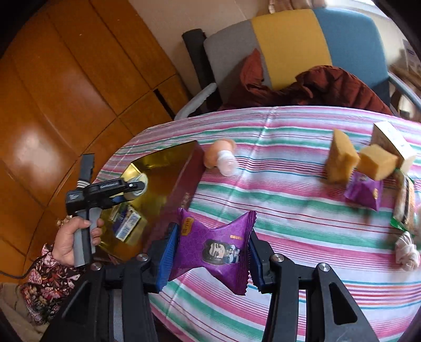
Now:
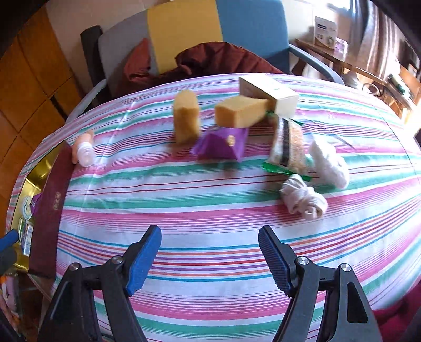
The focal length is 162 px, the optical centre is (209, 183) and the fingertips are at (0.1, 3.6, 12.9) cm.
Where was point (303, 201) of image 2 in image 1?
[408, 255]
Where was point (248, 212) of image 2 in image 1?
[373, 256]
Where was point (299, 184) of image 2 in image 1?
[408, 241]
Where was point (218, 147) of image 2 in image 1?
[365, 196]
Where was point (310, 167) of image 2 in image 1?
[415, 225]
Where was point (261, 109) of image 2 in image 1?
[393, 165]
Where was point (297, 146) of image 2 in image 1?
[412, 207]
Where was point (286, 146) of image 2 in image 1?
[406, 206]
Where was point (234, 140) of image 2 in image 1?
[377, 193]
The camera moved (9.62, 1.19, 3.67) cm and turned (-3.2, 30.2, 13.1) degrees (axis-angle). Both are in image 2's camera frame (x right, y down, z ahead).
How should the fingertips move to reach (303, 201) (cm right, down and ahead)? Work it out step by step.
In image 1: (408, 255)
Lens distortion: too large to triangulate
Depth by eye ≈ 13.4 cm
Right of the camera ≈ 8.9 cm
Down from the camera ≈ 1.7 cm
From the fingertips = (right, down, depth) - fingertips = (8.9, 1.7, 13.4) - (0.1, 3.6, 12.9) = (8.8, -1.9, 0.5) cm
Between the fingers? no
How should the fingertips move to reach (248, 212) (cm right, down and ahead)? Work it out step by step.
In image 1: (373, 256)
Lens distortion: too large to triangulate
Depth by eye ≈ 15.9 cm
Right of the camera ≈ 4.0 cm
Down from the camera ≈ 2.9 cm
From the fingertips = (right, down, depth) - fingertips = (4.0, 2.9, 15.9) - (0.1, 3.6, 12.9) = (3.9, -0.7, 3.0) cm
Between the fingers? no
